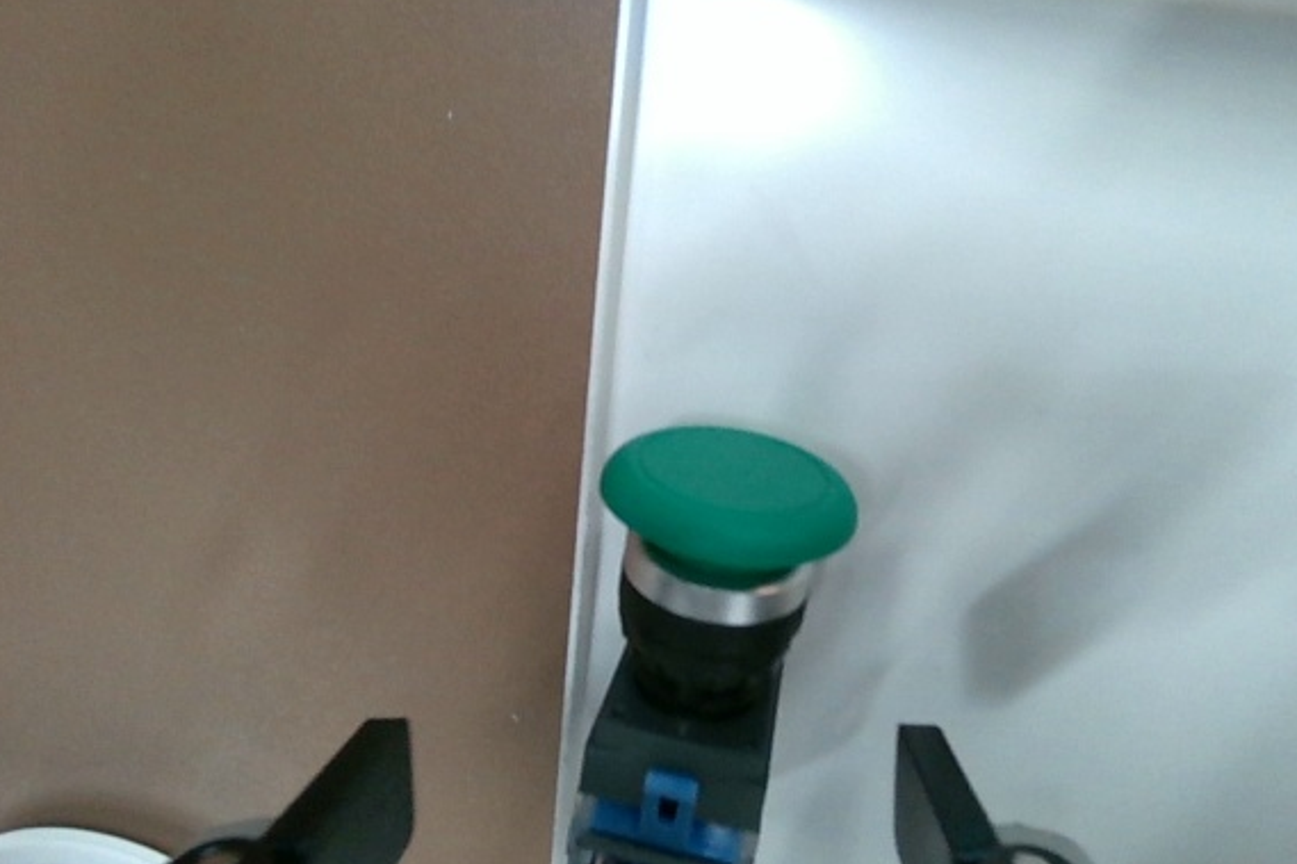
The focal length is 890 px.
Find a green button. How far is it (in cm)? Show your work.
Location: (730, 507)
Opposite edges: (609, 507), (855, 507)
Apparent size = 855 − 609 = 246 px
Actual size ≈ 5.5 cm
Distance from the camera = focal length × actual size / apparent size = 890 × 5.5 / 246 = 19.9 cm
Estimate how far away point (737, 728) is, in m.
0.186
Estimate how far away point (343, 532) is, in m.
0.263
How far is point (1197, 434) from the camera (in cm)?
22.1
